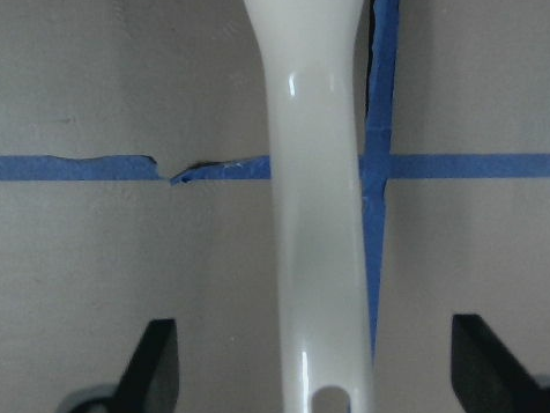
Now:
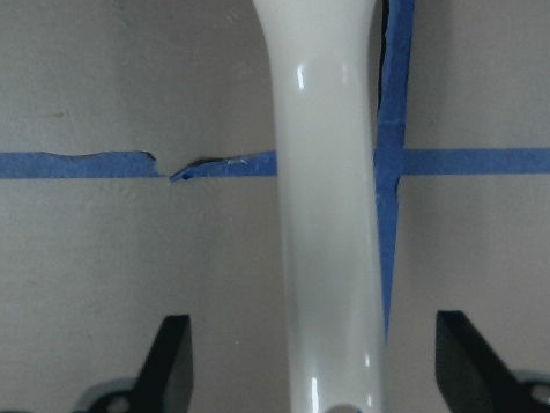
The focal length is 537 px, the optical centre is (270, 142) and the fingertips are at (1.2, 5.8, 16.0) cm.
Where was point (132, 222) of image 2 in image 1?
[133, 223]
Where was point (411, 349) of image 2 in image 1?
[399, 345]
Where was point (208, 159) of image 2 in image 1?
[206, 162]
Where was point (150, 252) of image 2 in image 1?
[151, 251]
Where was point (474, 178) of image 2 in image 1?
[456, 182]
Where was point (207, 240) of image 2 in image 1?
[204, 239]
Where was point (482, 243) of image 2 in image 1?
[464, 243]
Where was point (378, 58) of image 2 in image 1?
[365, 68]
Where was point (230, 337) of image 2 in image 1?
[226, 334]
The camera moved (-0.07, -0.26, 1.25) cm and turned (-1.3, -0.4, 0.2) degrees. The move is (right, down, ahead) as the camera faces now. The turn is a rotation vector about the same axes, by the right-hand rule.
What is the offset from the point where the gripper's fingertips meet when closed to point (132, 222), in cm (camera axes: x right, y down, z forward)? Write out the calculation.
Same point in image 1: (133, 223)
Lens distortion: small
Corrected for the turn = (133, 223) rotated by (1.3, 0.4, -0.2) degrees = (138, 211)
Parallax in y = 211 − 222 = -11 px
Pixels from centre = 211 − 142 = 69 px
Depth = (focal length × move down − pixels from centre × move ahead) ÷ parallax = (537 × (-0.26) − 69 × 1.25) ÷ (-11) = (-139.62 − 86.25) ÷ (-11) = -225.87 ÷ (-11) = 20.5 cm
Right of the camera = (x − centre x) × depth ÷ focal length = (132 − 270) × 20.5 ÷ 537 = -5.3 cm
Down from the camera = (y − centre y) × depth ÷ focal length = (222 − 142) × 20.5 ÷ 537 = 3.1 cm
From the fingertips = (right, down, depth) − fingertips = (-5.3, 3.1, 20.5) − (1.2, 5.8, 16.0) = (-6.5, -2.7, 4.5) cm
Between the fingers? no
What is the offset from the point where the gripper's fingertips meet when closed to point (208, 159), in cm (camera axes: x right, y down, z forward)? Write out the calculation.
Same point in image 1: (206, 162)
Lens distortion: small
Corrected for the turn = (206, 162) rotated by (1.3, 0.4, -0.2) degrees = (210, 150)
Parallax in y = 150 − 159 = -9 px, too small to triangulate
Estimated depth ≈ 19.2 cm
Right of the camera = (x − centre x) × depth ÷ focal length = (208 − 270) × 19.2 ÷ 537 = -2.2 cm
Down from the camera = (y − centre y) × depth ÷ focal length = (159 − 142) × 19.2 ÷ 537 = 0.6 cm
From the fingertips = (right, down, depth) − fingertips = (-2.2, 0.6, 19.2) − (1.2, 5.8, 16.0) = (-3.4, -5.2, 3.2) cm
Between the fingers? no
